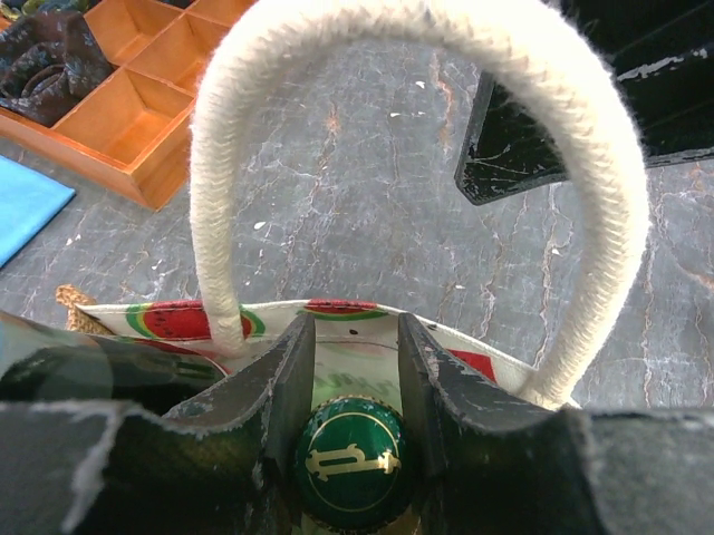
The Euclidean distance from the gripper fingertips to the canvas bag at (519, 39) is 11.0 cm.
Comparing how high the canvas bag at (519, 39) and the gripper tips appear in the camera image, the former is higher.
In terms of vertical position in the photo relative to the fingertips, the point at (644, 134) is further up.
